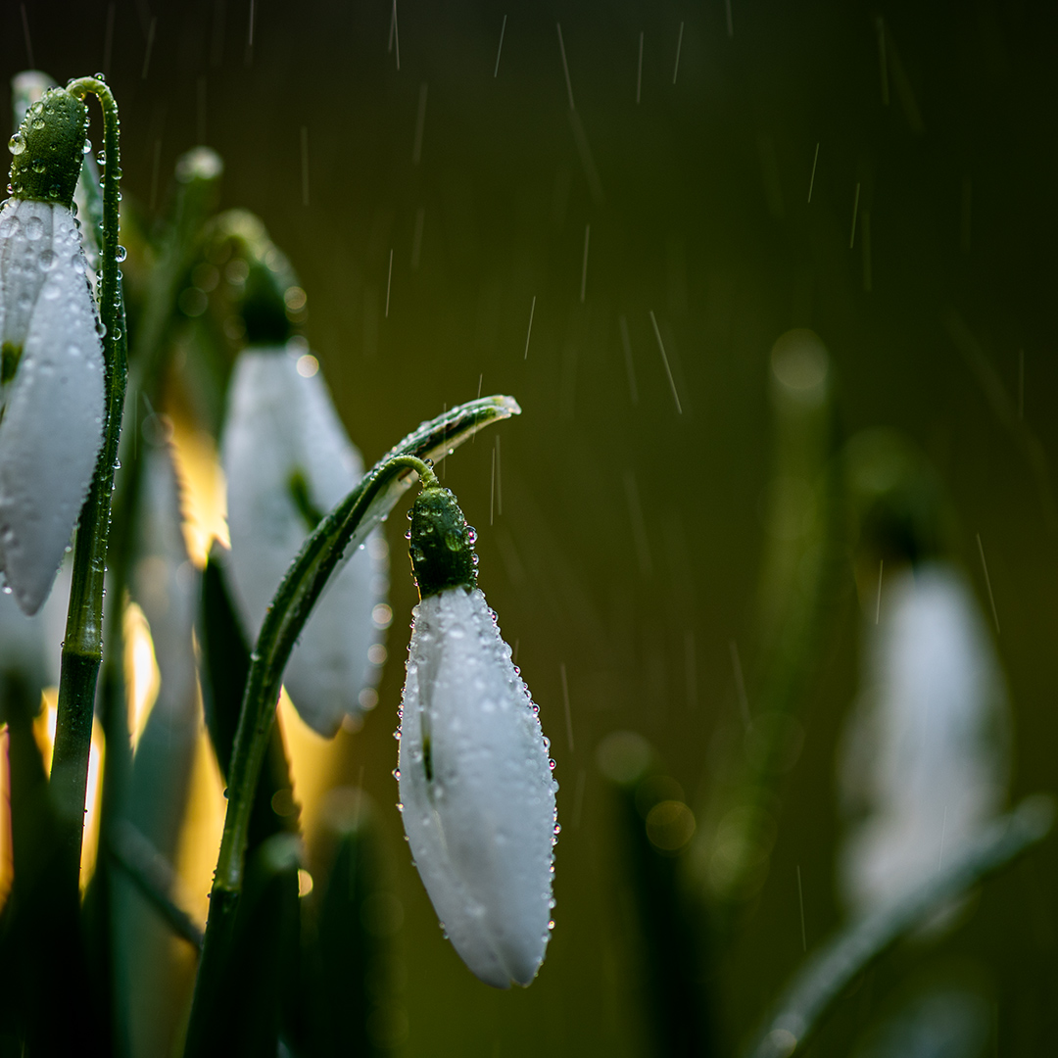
<question>Give the 3D distance separating the snowdrop flower near (x=23, y=371) and the curved flower stem near (x=90, y=518).</question>
<answer>0.4 inches.</answer>
